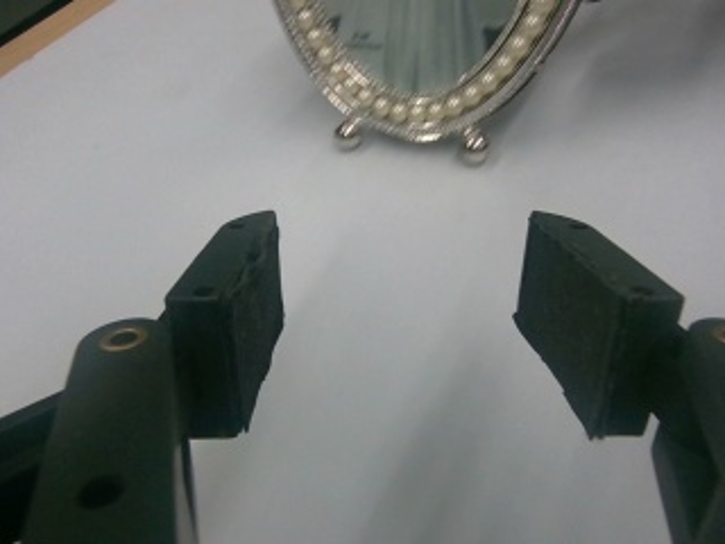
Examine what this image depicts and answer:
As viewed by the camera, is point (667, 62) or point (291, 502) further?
point (667, 62)

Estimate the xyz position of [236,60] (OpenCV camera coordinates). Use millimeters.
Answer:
(-73, -123, 284)

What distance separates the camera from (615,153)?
192mm

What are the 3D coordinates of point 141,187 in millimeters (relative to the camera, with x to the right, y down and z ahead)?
(-103, -40, 229)

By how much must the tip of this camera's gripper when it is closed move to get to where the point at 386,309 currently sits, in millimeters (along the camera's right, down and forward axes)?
(-4, 6, 55)

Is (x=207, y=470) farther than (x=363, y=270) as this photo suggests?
No

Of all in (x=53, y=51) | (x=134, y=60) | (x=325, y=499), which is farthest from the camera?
(x=53, y=51)

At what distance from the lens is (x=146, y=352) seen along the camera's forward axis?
7.1 centimetres

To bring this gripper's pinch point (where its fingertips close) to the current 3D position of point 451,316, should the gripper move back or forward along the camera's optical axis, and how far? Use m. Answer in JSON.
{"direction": "forward", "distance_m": 0.049}

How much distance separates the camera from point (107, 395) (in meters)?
0.063

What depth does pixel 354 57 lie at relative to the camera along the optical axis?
8.11 inches

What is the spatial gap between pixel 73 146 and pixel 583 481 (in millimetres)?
277

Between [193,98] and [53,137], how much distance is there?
8.0cm

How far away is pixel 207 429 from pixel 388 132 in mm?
159

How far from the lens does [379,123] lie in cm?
20.8

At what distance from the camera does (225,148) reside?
9.25 inches

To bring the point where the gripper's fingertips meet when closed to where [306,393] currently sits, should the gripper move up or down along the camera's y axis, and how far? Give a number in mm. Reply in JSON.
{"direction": "down", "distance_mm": 32}

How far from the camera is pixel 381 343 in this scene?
6.31 inches

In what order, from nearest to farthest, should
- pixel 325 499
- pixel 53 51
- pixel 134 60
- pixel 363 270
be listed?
pixel 325 499 → pixel 363 270 → pixel 134 60 → pixel 53 51

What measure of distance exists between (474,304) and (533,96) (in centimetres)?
11.5

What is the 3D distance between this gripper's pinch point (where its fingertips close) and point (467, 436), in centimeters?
5.1

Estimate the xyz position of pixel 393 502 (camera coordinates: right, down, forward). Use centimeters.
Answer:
(0.8, 6.2, 13.2)

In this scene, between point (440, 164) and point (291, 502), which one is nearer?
point (291, 502)

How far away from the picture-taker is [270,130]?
0.238 meters

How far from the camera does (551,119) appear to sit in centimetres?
21.0

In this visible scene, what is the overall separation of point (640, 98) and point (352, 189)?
0.130 metres
